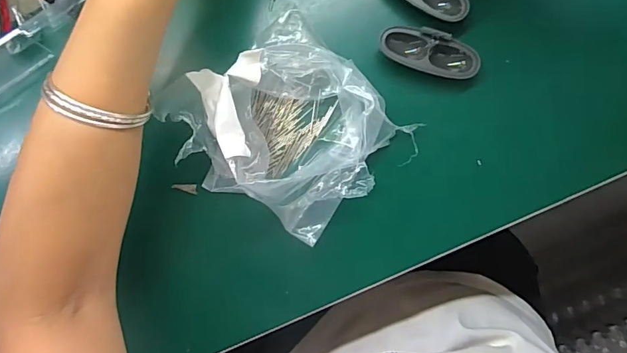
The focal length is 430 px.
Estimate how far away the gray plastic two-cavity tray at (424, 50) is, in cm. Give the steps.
Edge pixels: (380, 38), (481, 66)
True size ≈ 7.2 cm
Size in pixels = √((481 − 380)² + (66 − 38)²) = 105 px
Distance = focal length × true size / size in pixels = 430 × 7.2 / 105 = 29.5 cm
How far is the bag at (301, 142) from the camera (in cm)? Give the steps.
Edge pixels: (168, 85), (318, 240)
True size ≈ 14.6 cm
Size in pixels = √((318 − 168)² + (240 − 85)²) = 216 px
Distance = focal length × true size / size in pixels = 430 × 14.6 / 216 = 29.1 cm
